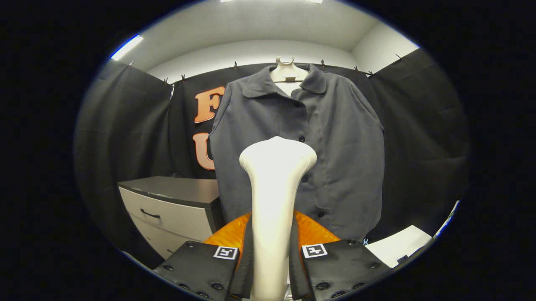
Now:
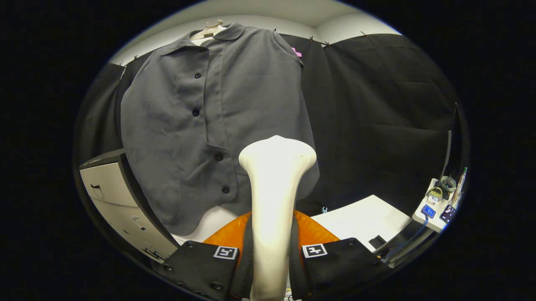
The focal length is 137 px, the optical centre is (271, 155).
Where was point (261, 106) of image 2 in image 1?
[357, 172]
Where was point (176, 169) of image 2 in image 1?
hidden
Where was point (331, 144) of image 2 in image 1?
[384, 181]
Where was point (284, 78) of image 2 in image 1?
[373, 147]
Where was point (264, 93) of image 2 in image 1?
[359, 160]
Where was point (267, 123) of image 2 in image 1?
[360, 187]
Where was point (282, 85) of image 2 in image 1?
[372, 153]
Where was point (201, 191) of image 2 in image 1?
hidden
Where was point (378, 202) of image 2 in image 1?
[415, 232]
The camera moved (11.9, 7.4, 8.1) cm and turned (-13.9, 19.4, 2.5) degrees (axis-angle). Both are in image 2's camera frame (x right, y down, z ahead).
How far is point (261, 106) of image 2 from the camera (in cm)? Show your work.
Match in image 1: (357, 172)
Lens distortion: too large to triangulate
Estimated depth ≈ 24.9 cm
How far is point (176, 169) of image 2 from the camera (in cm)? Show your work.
Match in image 1: hidden, so can't triangulate
Estimated depth ≈ 22.6 cm
